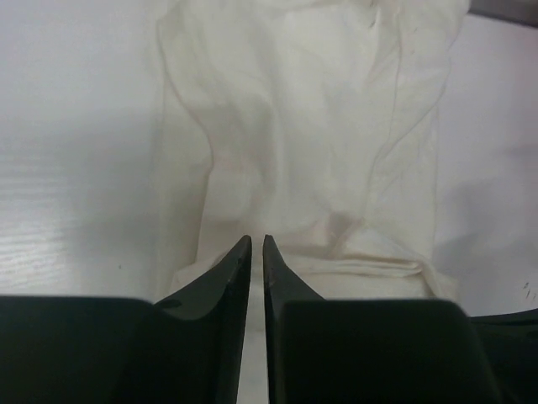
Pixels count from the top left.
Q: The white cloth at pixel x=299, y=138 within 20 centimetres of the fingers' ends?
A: Yep.
